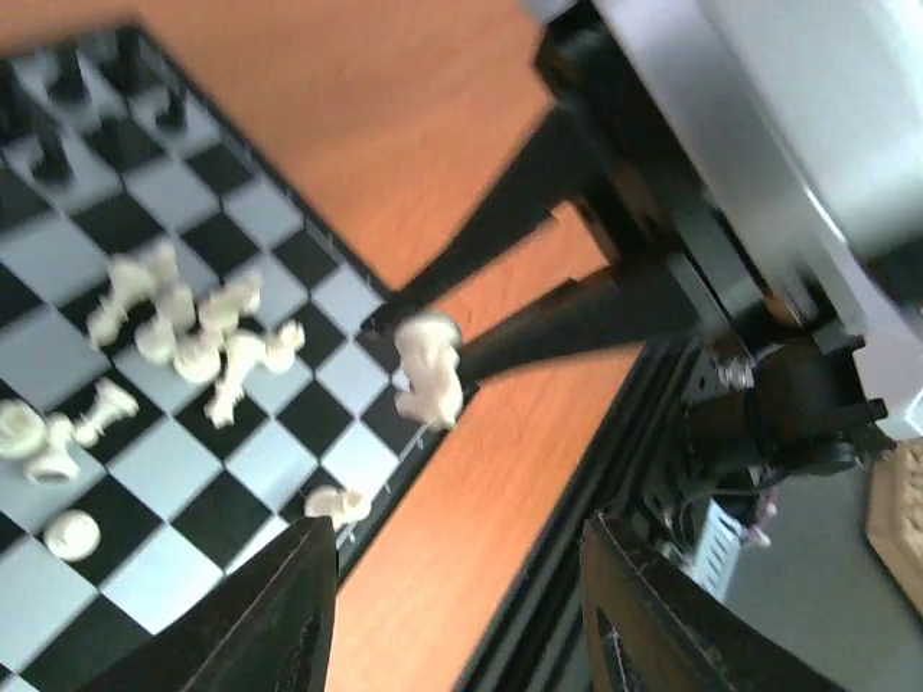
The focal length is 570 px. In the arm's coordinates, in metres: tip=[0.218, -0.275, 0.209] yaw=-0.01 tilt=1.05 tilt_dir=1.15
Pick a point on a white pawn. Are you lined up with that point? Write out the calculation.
White pawn: at (113, 404)
Where the gripper would land, going straight down: (209, 603)
Gap right in the picture ≈ -0.054 m
Gap up in the picture ≈ 0.068 m
Picture right, in the arm's axes = (cos(yaw), sin(yaw)) = (cos(-0.01), sin(-0.01)) = (1.000, -0.010)
Picture up, in the arm's axes = (-sin(yaw), cos(yaw)) = (0.010, 1.000)
Move = gap right · picture right + gap up · picture up = -0.054 · (1.000, -0.010) + 0.068 · (0.010, 1.000) = (-0.053, 0.069) m
Goal = tip + move = (0.218, -0.275) + (-0.053, 0.069) = (0.165, -0.206) m
Distance to move = √((-0.053)² + 0.069²) = 0.087 m
Lined up (within 0.02 m)? 0.087 ≥ 0.02, so no
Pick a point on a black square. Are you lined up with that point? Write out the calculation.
Black square: at (225, 515)
Where the gripper would land, going straight down: (209, 603)
Gap right in the picture ≈ 0.000 m
Gap up in the picture ≈ 0.034 m
Picture right, in the arm's axes = (cos(yaw), sin(yaw)) = (cos(-0.01), sin(-0.01)) = (1.000, -0.010)
Picture up, in the arm's axes = (-sin(yaw), cos(yaw)) = (0.010, 1.000)
Move = gap right · picture right + gap up · picture up = 0.000 · (1.000, -0.010) + 0.034 · (0.010, 1.000) = (0.000, 0.034) m
Goal = tip + move = (0.218, -0.275) + (0.000, 0.034) = (0.218, -0.241) m
Distance to move = √(0.000² + 0.034²) = 0.034 m
Lined up (within 0.02 m)? 0.034 ≥ 0.02, so no
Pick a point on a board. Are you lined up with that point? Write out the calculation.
Board: at (183, 496)
Where the gripper would land, going straight down: (209, 603)
Gap right in the picture ≈ -0.018 m
Gap up in the picture ≈ 0.040 m
Picture right, in the arm's axes = (cos(yaw), sin(yaw)) = (cos(-0.01), sin(-0.01)) = (1.000, -0.010)
Picture up, in the arm's axes = (-sin(yaw), cos(yaw)) = (0.010, 1.000)
Move = gap right · picture right + gap up · picture up = -0.018 · (1.000, -0.010) + 0.040 · (0.010, 1.000) = (-0.018, 0.040) m
Goal = tip + move = (0.218, -0.275) + (-0.018, 0.040) = (0.200, -0.235) m
Distance to move = √((-0.018)² + 0.040²) = 0.044 m
Lined up (within 0.02 m)? 0.044 ≥ 0.02, so no
